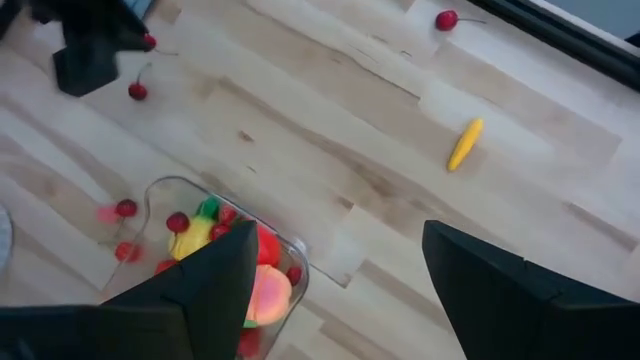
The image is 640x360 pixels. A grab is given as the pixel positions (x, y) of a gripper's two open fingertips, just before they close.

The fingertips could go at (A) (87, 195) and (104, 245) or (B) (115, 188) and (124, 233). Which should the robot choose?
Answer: B

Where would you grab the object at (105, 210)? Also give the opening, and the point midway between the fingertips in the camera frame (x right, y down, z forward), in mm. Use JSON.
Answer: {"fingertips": [[117, 193], [125, 227]], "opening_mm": 43, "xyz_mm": [-246, 38, 405]}

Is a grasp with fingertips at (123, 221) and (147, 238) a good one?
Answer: No

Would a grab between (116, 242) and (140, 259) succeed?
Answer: Yes

